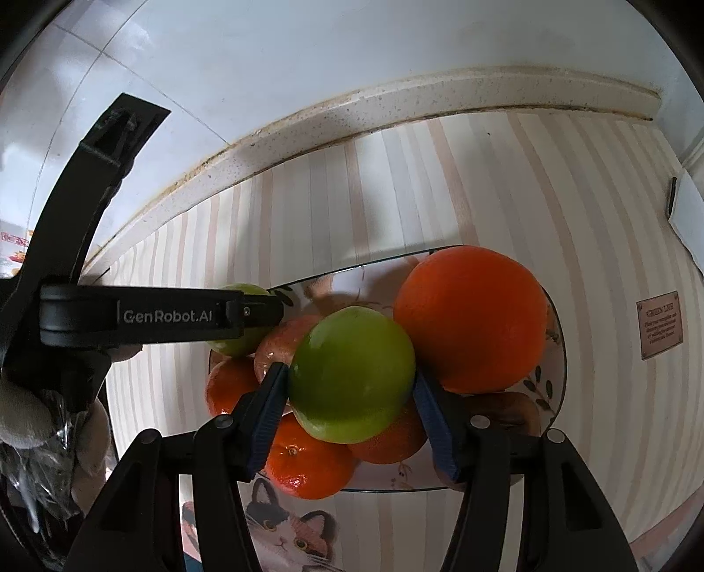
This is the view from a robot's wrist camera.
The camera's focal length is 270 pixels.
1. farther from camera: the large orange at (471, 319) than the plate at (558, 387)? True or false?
false
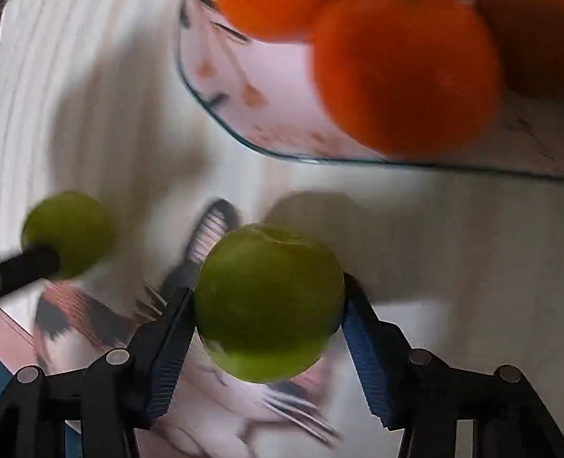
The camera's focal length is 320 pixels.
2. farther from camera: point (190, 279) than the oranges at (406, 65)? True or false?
true
